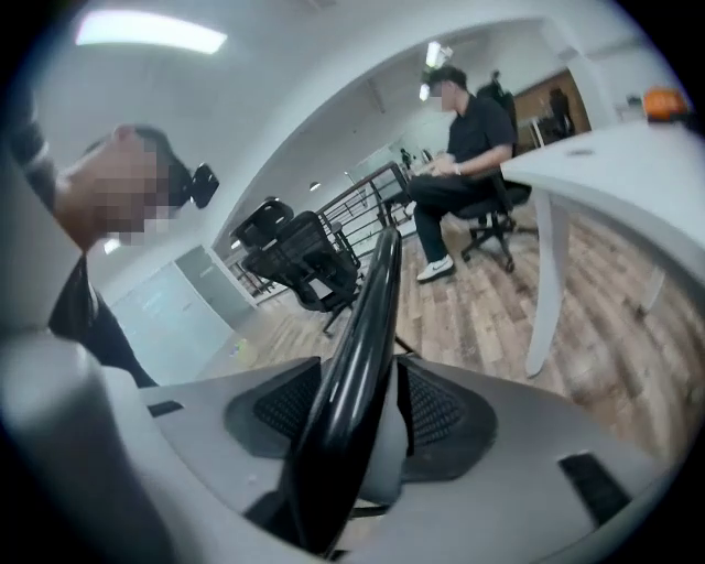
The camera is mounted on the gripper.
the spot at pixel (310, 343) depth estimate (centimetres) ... 153.0
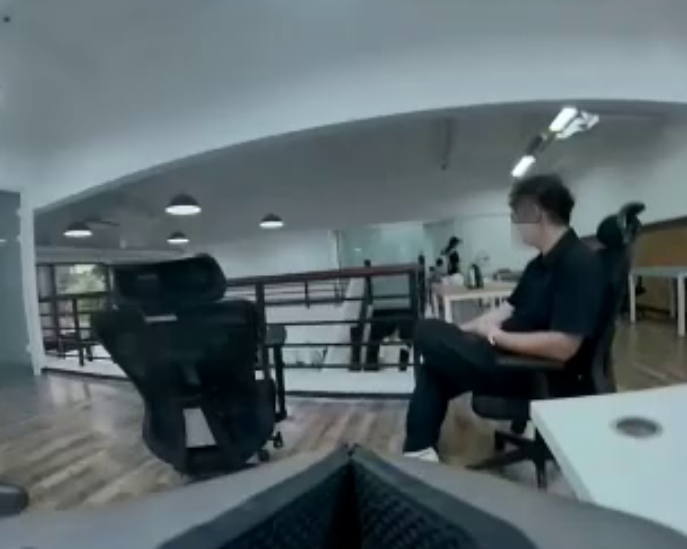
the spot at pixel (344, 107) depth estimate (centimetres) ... 260.2
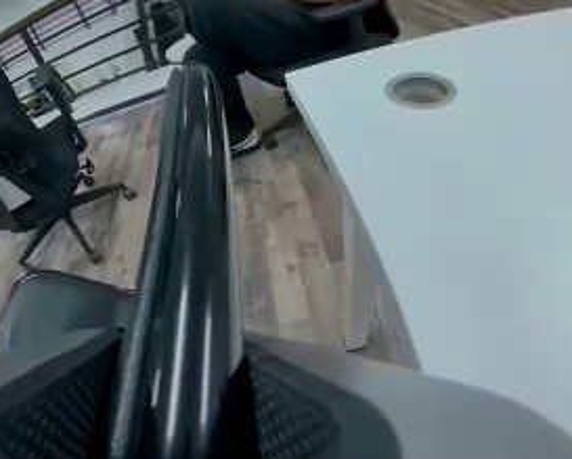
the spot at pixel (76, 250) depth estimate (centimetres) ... 126.4
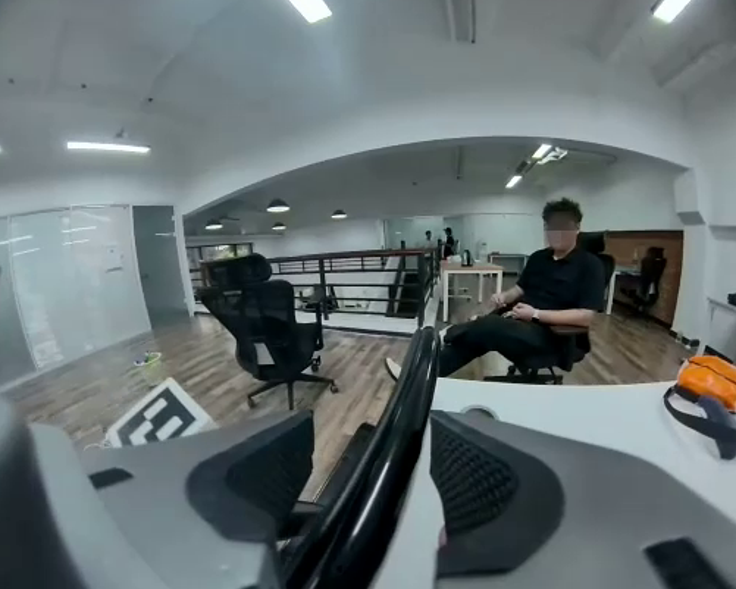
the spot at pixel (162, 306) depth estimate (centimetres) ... 360.7
